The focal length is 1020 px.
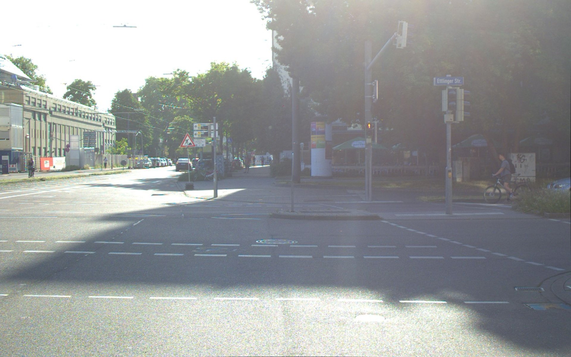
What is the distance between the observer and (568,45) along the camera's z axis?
139 ft

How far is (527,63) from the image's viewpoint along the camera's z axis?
42.3 m

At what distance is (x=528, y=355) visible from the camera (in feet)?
27.8

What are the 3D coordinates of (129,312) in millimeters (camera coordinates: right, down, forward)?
(-1577, 1397, 10411)

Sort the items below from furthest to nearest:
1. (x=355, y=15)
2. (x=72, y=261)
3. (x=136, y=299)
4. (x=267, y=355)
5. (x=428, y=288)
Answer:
(x=355, y=15)
(x=72, y=261)
(x=428, y=288)
(x=136, y=299)
(x=267, y=355)

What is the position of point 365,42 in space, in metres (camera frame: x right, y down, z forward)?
(3.57, -5.75, 44.61)

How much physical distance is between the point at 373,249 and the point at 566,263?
343 cm

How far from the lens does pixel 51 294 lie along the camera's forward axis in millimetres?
11537

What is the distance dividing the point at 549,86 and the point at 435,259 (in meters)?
29.4

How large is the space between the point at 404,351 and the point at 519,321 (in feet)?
7.13

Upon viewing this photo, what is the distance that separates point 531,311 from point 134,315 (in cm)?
425

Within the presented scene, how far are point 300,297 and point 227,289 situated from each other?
1.17 meters

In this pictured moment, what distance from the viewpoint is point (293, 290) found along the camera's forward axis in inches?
481

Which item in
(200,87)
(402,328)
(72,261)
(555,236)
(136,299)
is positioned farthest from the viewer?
(200,87)

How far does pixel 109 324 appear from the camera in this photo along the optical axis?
31.7ft

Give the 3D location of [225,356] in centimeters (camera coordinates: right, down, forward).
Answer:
(-46, 143, 808)

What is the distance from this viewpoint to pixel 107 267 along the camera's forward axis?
14.6 meters

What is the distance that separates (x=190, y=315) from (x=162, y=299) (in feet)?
3.55

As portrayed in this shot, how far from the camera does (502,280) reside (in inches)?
540

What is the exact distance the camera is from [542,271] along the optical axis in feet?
48.4

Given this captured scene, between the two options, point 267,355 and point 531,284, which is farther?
point 531,284

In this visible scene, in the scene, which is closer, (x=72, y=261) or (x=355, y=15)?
(x=72, y=261)
